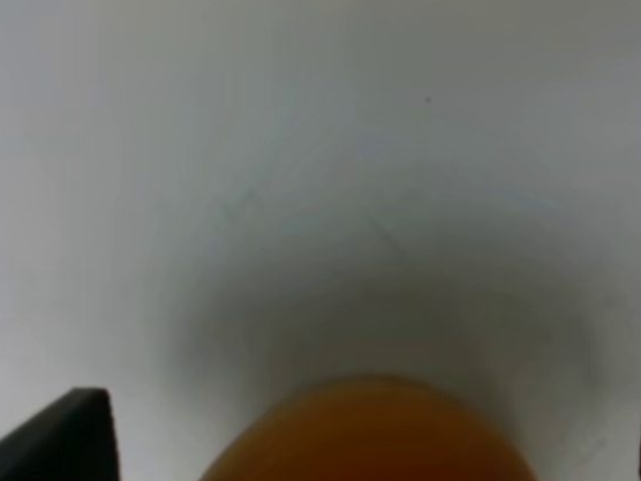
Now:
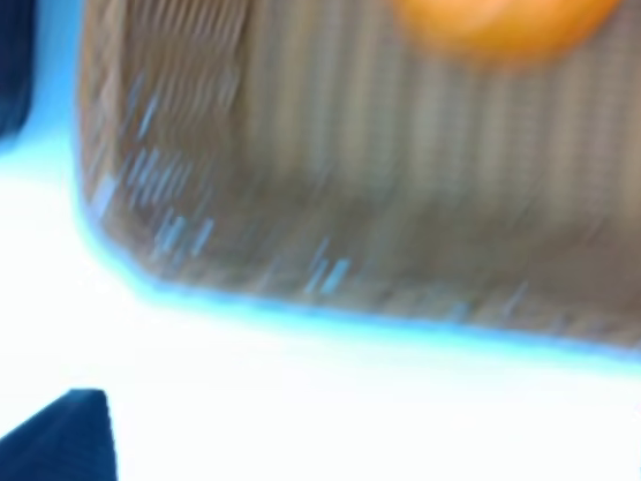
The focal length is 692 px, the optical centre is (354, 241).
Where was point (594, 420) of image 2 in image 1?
out of view
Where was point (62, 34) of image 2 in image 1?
out of view
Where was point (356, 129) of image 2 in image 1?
out of view
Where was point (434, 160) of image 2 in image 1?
out of view
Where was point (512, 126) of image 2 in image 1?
out of view
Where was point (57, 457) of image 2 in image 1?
on the gripper
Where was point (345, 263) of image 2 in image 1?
out of view
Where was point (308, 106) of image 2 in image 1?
out of view
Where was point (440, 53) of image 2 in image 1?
out of view
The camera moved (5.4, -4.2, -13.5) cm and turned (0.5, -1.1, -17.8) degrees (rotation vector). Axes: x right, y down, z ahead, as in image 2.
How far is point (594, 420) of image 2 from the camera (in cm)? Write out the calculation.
In image 1: out of view, so can't triangulate
Depth ≈ 26.7 cm
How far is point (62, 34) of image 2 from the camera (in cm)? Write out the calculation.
In image 1: out of view, so can't triangulate
Depth ≈ 26.9 cm
